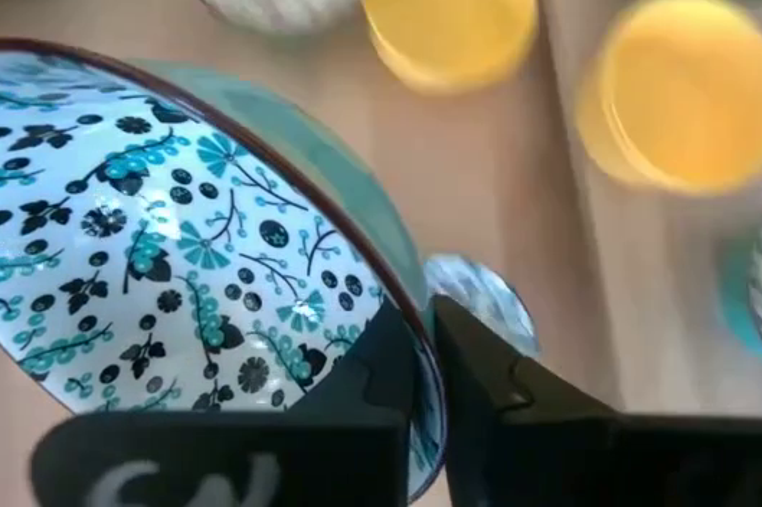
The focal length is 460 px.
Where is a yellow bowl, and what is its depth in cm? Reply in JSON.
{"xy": [453, 33], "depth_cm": 34.1}
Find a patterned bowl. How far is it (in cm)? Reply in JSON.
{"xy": [173, 264], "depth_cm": 14.7}
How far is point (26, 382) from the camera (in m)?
0.289
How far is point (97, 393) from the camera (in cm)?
14.0
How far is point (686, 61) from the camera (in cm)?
32.3
